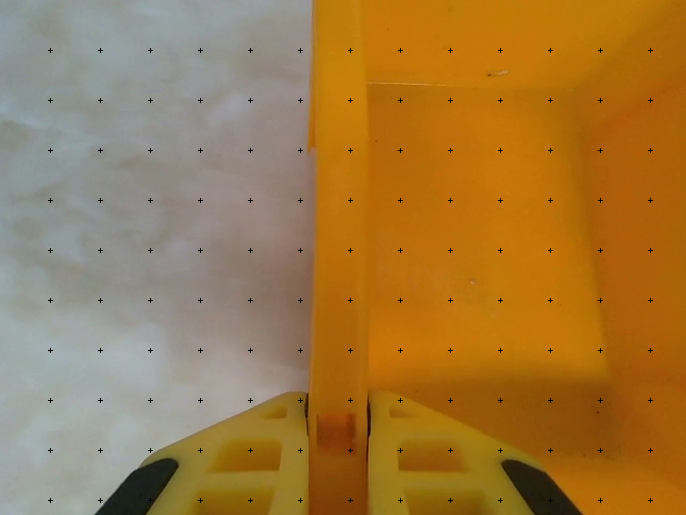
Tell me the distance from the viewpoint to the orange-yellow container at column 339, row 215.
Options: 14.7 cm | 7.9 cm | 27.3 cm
7.9 cm
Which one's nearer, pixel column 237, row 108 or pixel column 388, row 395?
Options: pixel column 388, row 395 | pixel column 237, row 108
pixel column 388, row 395
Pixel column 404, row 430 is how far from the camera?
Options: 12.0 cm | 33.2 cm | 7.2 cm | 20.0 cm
7.2 cm
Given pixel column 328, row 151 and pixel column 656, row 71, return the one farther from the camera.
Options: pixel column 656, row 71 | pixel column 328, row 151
pixel column 656, row 71
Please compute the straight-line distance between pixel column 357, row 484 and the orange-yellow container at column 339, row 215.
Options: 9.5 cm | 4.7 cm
4.7 cm
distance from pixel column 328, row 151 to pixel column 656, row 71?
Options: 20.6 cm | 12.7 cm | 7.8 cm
12.7 cm
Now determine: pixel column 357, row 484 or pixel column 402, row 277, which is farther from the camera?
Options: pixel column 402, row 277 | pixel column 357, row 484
pixel column 402, row 277
